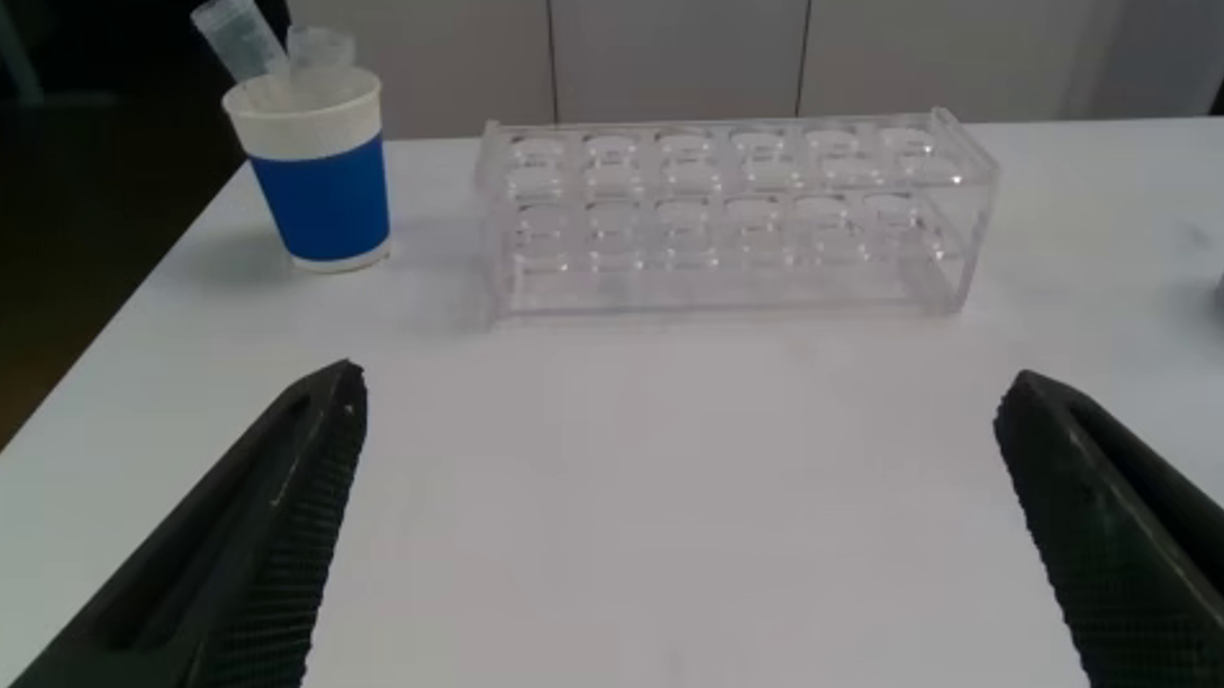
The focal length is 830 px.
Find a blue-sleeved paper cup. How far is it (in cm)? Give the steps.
Position in the image: (314, 147)
Edge pixels: (258, 178), (383, 167)
Span in pixels = √((383 - 258)² + (178 - 167)²) = 125 px
Real span ≈ 6.3 cm
Distance from the camera = focal length × real span / span in pixels = 830 × 6.3 / 125 = 41.8 cm
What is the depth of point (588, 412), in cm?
36.3
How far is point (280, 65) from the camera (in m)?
0.42
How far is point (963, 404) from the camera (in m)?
0.36
